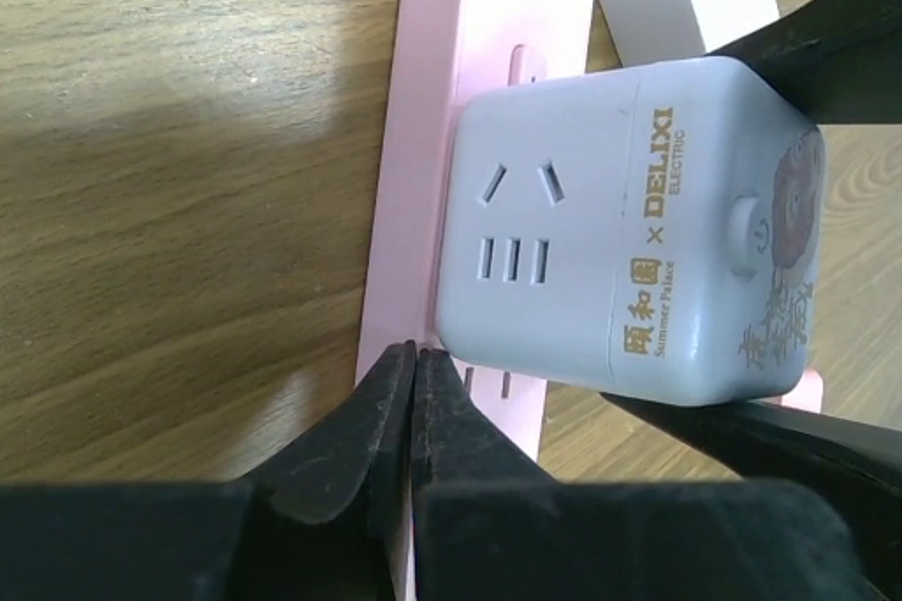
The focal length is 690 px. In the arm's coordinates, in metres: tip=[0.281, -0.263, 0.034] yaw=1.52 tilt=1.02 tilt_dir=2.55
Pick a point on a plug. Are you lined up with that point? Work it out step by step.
Plug: at (633, 225)
Where the gripper would land if lowered vertically: (417, 358)
Offset right in the image: about 0.005 m
Offset up in the image: about 0.028 m
Image right, in the arm's axes = (cos(yaw), sin(yaw)) = (cos(1.52), sin(1.52)) = (0.051, 0.999)
Image up, in the arm's axes = (-sin(yaw), cos(yaw)) = (-0.999, 0.051)
Move = offset right * image right + offset up * image up = 0.005 * (0.051, 0.999) + 0.028 * (-0.999, 0.051) = (-0.028, 0.006) m
Target = tip + move = (0.281, -0.263) + (-0.028, 0.006) = (0.253, -0.257) m
Length of the move = sqrt((-0.028)^2 + 0.006^2) = 0.029 m
Lined up (within 0.02 m)? 0.029 >= 0.02, so no
